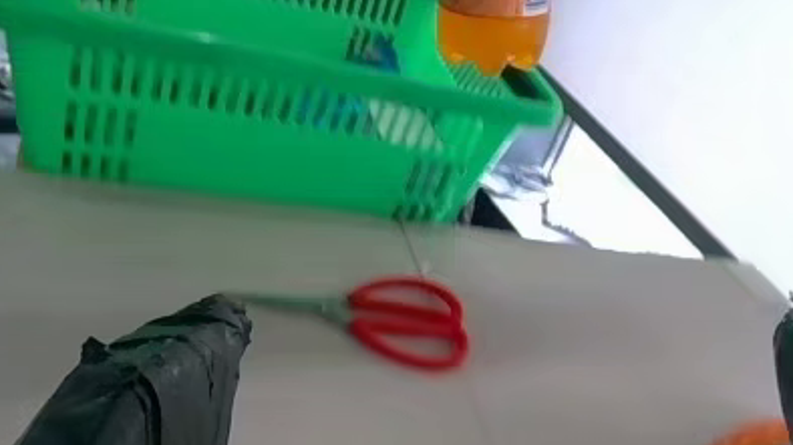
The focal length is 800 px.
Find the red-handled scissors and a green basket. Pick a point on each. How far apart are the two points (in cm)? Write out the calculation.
Red-handled scissors: pixel (397, 315), depth ≈ 49.6 cm
Green basket: pixel (222, 83), depth ≈ 49.6 cm
Difference in the image plane ≈ 18.1 cm
Depth difference = 49.6 − 49.6 = 0.0 cm
Total distance = √(difference in the image plane² + depth difference²) = √(18.1² + 0.0²) = 18.1 cm
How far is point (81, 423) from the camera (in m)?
0.067
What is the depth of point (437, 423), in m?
0.438
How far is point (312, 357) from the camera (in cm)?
45.1
